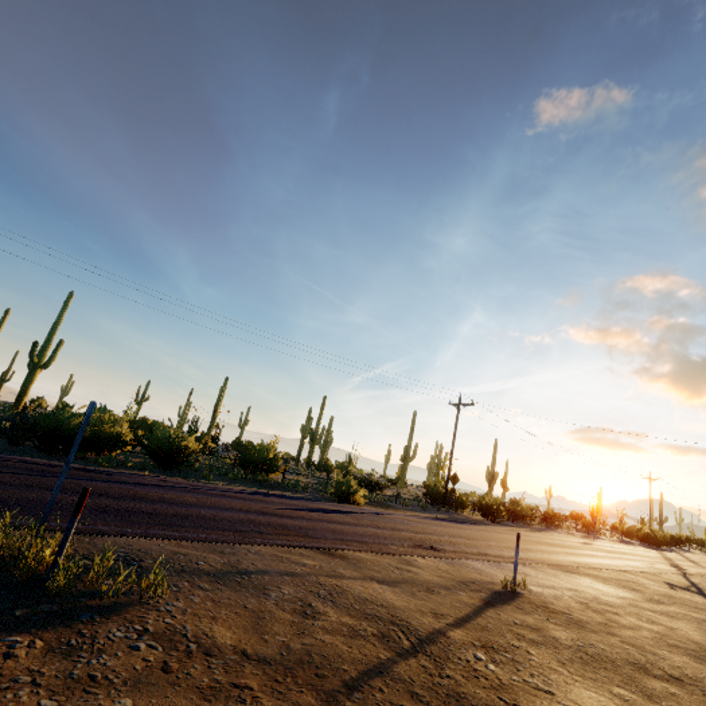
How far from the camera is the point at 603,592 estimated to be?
11.4m

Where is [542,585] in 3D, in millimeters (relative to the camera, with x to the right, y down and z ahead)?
(4540, 5548, 10271)

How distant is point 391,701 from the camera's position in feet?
12.6

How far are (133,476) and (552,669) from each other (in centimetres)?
1248

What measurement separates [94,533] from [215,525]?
2706 millimetres

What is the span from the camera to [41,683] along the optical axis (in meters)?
3.19

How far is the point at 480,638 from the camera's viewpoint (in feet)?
19.3

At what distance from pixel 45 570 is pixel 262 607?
2.38 metres

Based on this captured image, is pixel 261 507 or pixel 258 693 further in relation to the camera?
pixel 261 507

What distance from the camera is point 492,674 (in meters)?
4.85

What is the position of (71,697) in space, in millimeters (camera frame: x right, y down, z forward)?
(-1859, 2301, 3126)

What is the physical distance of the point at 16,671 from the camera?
10.7 feet

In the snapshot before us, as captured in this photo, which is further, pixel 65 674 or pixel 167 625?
pixel 167 625

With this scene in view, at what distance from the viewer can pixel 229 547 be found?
7582mm

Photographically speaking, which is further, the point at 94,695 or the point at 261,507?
the point at 261,507

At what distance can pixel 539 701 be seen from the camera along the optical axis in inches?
173

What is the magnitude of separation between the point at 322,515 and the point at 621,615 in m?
8.10

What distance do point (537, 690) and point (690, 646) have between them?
18.0ft

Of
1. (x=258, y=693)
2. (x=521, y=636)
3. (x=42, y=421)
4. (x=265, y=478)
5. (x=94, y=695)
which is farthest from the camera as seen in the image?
(x=265, y=478)

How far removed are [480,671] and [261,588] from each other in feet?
9.28

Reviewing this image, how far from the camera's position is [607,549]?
1032 inches

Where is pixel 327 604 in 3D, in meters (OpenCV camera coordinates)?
(-0.30, 3.29, 5.83)

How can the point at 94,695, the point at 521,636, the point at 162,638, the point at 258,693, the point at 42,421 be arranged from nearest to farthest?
1. the point at 94,695
2. the point at 258,693
3. the point at 162,638
4. the point at 521,636
5. the point at 42,421
